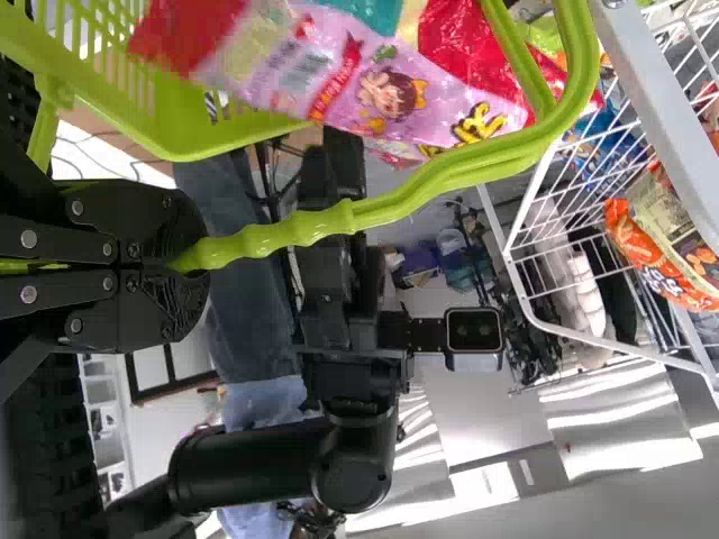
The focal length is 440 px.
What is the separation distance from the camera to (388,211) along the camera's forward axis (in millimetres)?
159

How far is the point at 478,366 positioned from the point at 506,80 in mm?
198

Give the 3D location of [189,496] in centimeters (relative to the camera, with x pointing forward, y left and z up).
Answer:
(43.2, 16.7, -22.9)

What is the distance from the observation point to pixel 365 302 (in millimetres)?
304

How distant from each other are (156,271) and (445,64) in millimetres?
171

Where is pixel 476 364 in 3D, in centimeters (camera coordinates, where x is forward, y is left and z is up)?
(32.5, -8.7, -7.3)

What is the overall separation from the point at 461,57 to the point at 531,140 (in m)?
0.094

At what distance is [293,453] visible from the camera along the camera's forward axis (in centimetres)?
41.7

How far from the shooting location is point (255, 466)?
42.1 centimetres

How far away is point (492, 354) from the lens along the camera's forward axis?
0.318 m

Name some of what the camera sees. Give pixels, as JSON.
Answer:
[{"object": "green handle", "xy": [439, 179]}]

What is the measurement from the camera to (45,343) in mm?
112

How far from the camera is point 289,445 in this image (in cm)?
42.1

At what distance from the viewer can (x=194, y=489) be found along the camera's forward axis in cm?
43.1
